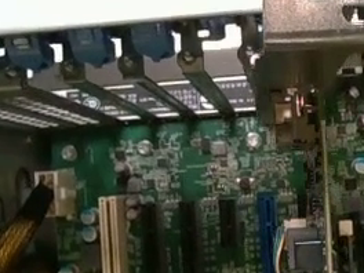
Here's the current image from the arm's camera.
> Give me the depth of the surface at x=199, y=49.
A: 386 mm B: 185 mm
B
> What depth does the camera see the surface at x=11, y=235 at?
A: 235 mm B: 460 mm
A
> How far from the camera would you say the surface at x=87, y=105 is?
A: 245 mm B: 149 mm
A
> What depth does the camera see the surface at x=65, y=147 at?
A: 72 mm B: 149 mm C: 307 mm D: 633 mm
C
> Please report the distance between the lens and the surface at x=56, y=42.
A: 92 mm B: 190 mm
B
